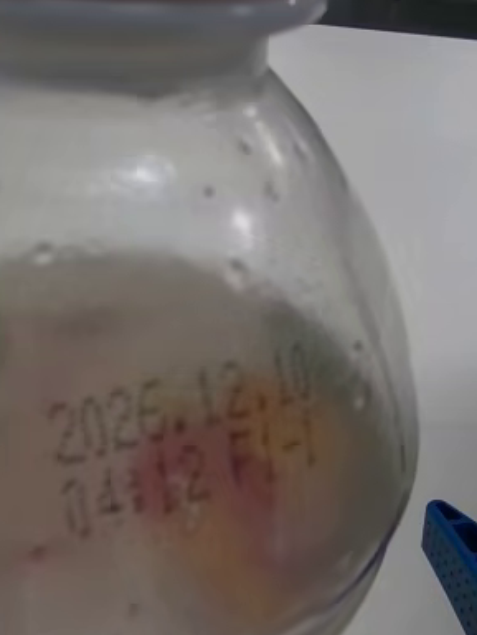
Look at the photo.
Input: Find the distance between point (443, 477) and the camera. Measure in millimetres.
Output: 260
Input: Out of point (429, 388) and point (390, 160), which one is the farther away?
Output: point (390, 160)
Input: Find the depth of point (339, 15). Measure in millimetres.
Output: 3464
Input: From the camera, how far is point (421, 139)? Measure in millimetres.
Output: 528
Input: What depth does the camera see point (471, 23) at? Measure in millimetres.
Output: 3569
